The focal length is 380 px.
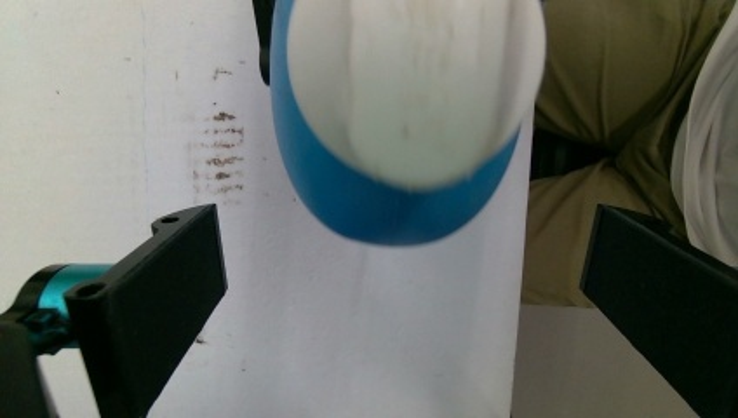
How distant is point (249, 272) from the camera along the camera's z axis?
11.83 inches

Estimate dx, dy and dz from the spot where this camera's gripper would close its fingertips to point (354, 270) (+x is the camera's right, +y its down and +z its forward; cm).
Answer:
(-2.2, 4.2, 18.7)

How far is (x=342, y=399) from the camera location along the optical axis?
30.9cm

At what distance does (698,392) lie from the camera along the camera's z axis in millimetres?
68

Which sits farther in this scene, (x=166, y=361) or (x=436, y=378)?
(x=436, y=378)

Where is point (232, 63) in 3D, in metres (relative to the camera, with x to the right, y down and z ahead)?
(-0.104, -0.111, 0.287)

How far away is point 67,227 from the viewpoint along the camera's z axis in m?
0.297

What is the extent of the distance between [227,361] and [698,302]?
0.315m

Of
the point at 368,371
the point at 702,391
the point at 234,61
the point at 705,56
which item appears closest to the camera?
the point at 702,391

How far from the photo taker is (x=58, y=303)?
72 mm

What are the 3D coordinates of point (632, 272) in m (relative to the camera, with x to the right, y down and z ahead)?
(0.058, 0.014, 0.082)

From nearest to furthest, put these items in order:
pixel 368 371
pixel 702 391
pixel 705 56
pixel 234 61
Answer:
pixel 702 391
pixel 234 61
pixel 368 371
pixel 705 56

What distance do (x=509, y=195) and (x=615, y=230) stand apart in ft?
0.707

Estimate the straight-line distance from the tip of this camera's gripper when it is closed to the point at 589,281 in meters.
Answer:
0.051

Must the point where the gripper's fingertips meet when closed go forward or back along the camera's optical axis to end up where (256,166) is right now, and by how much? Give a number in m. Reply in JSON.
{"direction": "forward", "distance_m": 0.180}

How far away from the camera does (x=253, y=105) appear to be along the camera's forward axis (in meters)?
0.290

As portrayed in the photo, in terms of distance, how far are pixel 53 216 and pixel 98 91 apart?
106mm

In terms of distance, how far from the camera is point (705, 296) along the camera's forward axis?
6.6 cm

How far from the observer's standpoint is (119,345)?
0.061 m

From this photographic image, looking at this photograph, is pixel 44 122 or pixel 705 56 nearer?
pixel 44 122

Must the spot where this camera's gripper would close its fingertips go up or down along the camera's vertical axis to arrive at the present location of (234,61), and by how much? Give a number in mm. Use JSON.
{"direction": "up", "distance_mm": 120}

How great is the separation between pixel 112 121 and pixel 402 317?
0.275 m

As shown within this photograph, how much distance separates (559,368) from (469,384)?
30.72 inches

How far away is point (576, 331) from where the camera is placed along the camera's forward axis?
0.897 metres

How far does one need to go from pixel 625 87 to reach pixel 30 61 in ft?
1.822

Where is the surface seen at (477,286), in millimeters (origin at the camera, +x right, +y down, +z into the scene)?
(87, 62, 302)
